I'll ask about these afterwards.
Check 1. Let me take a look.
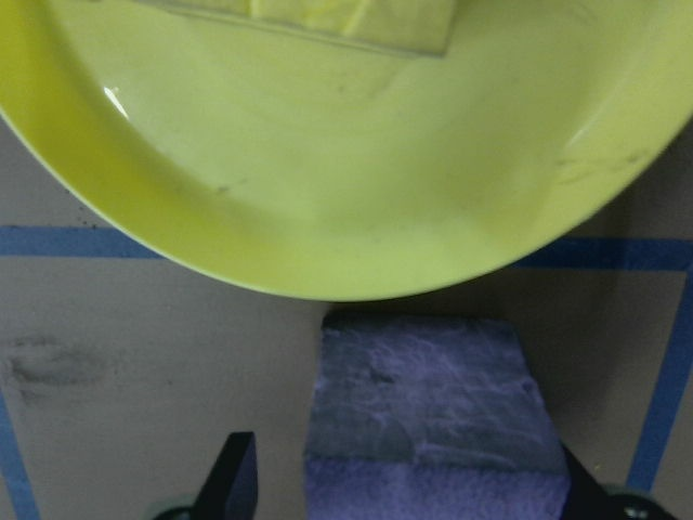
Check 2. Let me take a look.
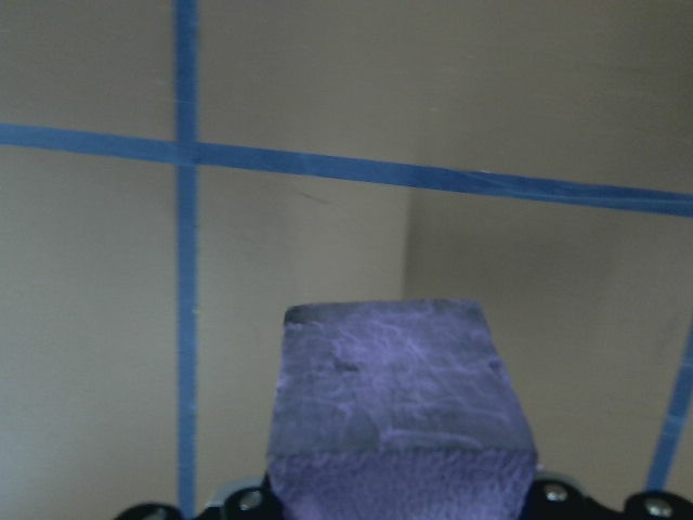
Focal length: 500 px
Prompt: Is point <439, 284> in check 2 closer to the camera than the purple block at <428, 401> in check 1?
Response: No.

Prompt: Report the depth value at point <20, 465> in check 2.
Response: About 28.6 cm.

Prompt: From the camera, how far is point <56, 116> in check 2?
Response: About 23.1 cm.

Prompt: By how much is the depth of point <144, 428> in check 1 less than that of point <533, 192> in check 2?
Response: 3.7 cm.

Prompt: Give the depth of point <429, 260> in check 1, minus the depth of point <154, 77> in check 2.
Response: -8.7 cm.

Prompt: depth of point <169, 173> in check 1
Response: About 14.0 cm.

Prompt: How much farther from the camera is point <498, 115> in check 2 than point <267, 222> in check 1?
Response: 7.2 cm.

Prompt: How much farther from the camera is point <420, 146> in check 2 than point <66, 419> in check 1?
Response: 3.5 cm.

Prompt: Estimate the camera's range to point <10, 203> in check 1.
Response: About 15.5 cm.

